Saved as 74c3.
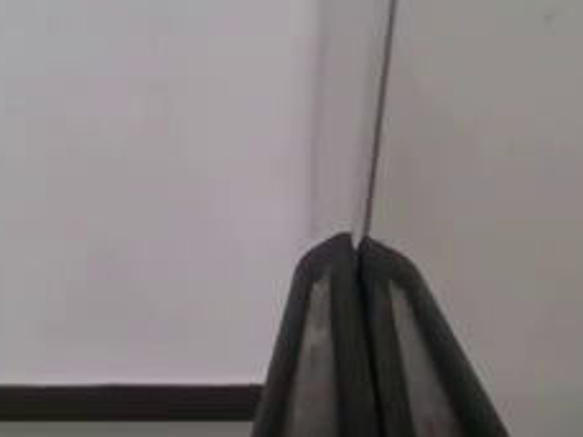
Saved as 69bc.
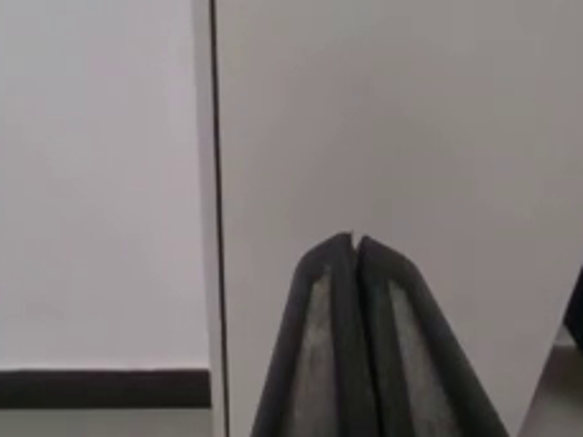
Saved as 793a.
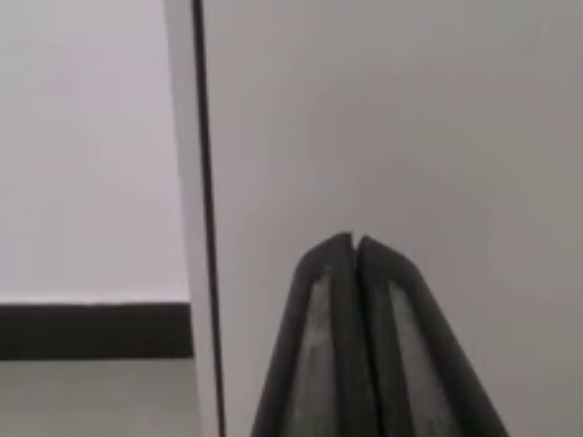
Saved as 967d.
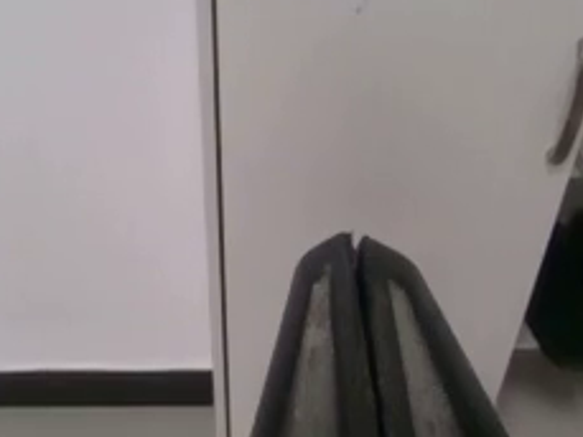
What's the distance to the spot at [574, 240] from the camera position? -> 87.4 cm
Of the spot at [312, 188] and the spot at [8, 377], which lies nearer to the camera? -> The spot at [312, 188]
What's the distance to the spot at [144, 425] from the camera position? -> 108.3 cm
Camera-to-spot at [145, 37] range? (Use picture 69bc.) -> 72.2 cm
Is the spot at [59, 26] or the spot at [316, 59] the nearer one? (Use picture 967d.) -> The spot at [316, 59]
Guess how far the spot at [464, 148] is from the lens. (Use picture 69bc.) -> 47.6 cm
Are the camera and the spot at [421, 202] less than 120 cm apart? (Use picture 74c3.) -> Yes
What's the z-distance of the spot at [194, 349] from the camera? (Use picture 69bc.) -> 97.7 cm
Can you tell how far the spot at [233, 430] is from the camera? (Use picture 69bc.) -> 62.6 cm
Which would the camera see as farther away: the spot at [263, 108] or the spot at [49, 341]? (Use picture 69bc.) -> The spot at [49, 341]
